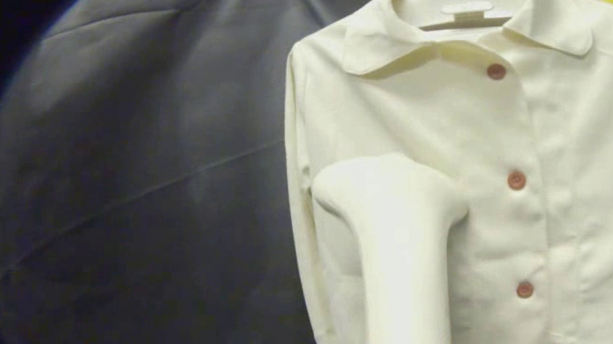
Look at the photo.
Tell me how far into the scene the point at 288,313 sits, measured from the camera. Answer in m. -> 0.435 m.
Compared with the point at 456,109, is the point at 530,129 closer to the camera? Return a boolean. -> True
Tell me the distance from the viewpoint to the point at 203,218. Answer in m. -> 0.427 m.
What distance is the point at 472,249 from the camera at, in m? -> 0.199 m.
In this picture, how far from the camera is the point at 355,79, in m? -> 0.259 m.
